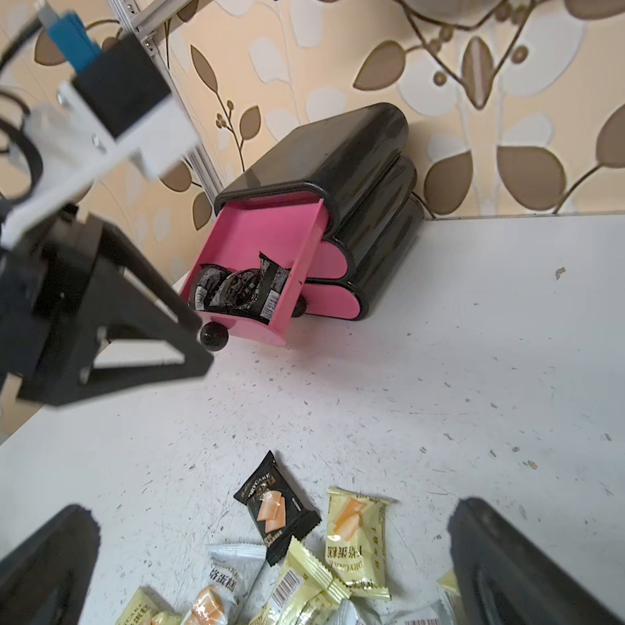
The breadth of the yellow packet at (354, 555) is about 44 millimeters.
